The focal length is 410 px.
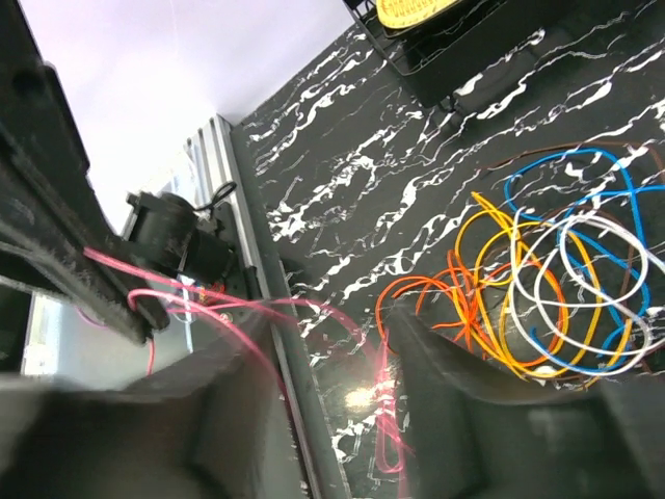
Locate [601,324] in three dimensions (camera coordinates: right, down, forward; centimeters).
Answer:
(19.3, 5.2, 29.4)

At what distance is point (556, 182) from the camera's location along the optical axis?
13.76 inches

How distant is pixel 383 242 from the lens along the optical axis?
0.427 meters

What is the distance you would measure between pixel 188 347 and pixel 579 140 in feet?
1.628

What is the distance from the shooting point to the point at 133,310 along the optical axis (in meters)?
0.128

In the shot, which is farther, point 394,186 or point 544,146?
point 394,186

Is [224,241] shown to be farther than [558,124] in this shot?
Yes

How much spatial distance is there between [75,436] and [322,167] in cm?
50.2

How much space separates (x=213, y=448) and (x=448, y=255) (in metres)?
0.349

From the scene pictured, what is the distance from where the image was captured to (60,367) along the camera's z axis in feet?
2.307

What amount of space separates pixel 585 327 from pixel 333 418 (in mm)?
231

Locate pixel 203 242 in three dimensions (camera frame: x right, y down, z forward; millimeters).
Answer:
(-161, -14, 490)

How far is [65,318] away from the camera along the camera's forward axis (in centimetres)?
75.8

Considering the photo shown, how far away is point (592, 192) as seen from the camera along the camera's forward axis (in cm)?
33.0

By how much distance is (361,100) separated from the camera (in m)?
0.523

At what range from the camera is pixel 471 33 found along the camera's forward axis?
0.372 m

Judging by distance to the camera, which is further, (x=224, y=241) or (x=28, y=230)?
(x=224, y=241)
